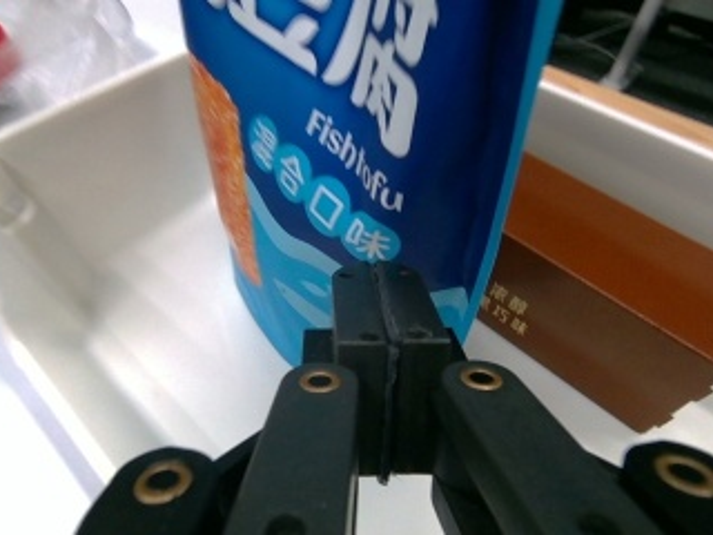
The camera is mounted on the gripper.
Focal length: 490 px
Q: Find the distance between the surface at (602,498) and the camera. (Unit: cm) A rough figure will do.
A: 5
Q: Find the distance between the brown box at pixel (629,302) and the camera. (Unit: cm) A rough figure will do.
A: 16
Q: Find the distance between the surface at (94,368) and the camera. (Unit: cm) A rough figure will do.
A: 20
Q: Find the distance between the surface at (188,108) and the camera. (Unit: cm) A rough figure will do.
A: 22
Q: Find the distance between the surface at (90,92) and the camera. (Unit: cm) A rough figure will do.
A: 19
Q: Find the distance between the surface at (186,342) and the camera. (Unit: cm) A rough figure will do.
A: 21
